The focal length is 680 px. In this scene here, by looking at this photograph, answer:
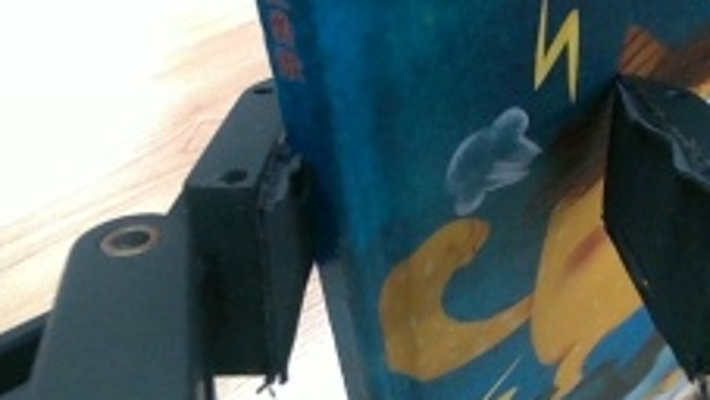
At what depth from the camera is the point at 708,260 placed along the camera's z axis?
0.245 ft

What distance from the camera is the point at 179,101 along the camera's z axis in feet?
1.031

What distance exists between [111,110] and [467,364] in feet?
0.784

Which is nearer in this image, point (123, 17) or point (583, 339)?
point (583, 339)

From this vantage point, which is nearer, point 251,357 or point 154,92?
point 251,357

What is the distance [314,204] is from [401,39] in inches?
1.05

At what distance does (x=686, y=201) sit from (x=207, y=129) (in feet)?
0.815

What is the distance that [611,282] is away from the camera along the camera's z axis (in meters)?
0.140

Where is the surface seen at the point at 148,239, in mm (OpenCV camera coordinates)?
(-23, 4, 78)

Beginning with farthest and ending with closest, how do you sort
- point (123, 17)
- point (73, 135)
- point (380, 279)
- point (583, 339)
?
1. point (123, 17)
2. point (73, 135)
3. point (583, 339)
4. point (380, 279)

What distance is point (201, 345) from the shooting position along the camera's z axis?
0.064 meters

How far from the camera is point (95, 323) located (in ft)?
0.217

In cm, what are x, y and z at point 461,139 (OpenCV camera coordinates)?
(1.4, -0.8, 8.7)

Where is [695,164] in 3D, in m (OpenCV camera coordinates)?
(0.041, -0.004, 0.078)

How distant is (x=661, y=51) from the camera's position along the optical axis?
0.329ft

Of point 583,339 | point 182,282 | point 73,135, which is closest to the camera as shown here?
point 182,282

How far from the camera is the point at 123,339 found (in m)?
0.064

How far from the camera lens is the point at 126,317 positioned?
0.067 meters

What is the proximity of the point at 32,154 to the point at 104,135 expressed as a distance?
28mm

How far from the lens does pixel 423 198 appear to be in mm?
89

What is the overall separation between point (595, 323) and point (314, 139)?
93 millimetres

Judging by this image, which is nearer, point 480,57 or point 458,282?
point 480,57

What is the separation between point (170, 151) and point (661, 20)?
232mm
